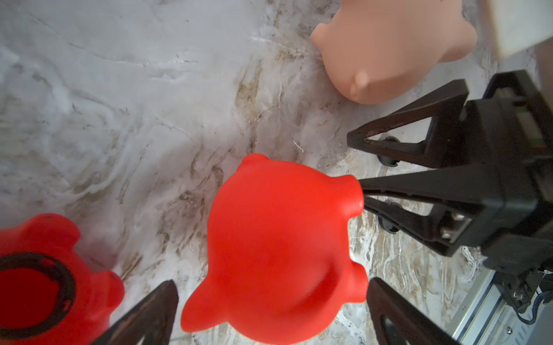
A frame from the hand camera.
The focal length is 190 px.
wrist-cam fingertip alignment to the peach-pink piggy bank at [383, 42]: right: 8.5 cm / up: 10.9 cm
the red piggy bank at [283, 278] fingertip range: 0.9 cm
jaw tips to the peach-pink piggy bank at [383, 42] forward along the tool axis: 11.7 cm
